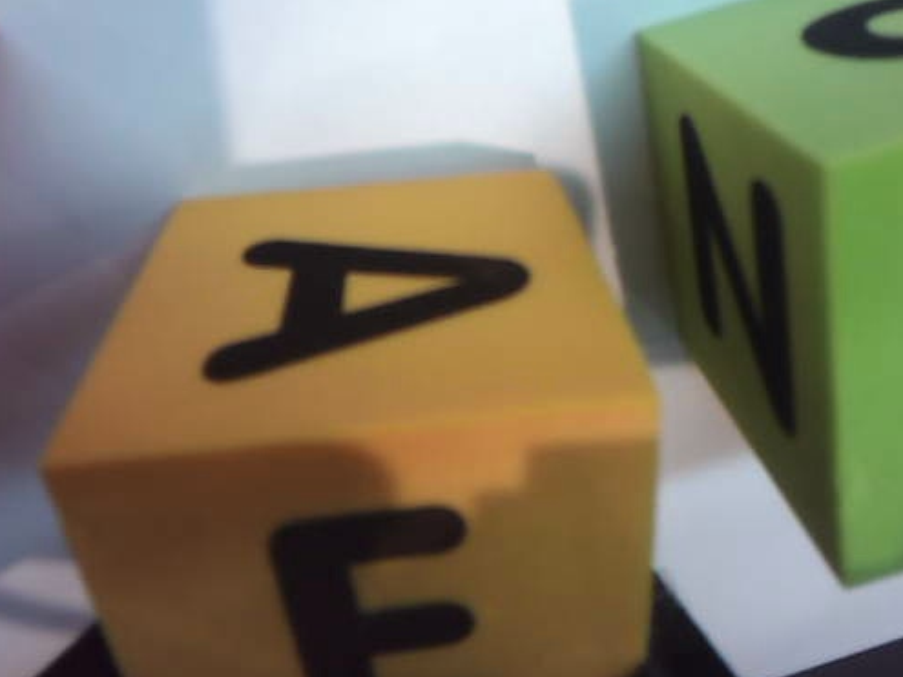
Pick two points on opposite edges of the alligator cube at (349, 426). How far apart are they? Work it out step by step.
Actual span ≈ 5.0 cm
Edges: (59, 426), (657, 426)
Apparent span = 657 − 59 = 598 px
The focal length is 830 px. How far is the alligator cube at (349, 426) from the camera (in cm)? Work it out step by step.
Depth = focal length × actual span / apparent span = 830 × 5.0 / 598 = 6.9 cm
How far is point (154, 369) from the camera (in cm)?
7.6
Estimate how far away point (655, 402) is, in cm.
7.1
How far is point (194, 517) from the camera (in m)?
0.070
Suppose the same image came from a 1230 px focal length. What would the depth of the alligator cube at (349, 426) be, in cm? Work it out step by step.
Depth = focal length × actual span / apparent span = 1230 × 5.0 / 598 = 10.3 cm
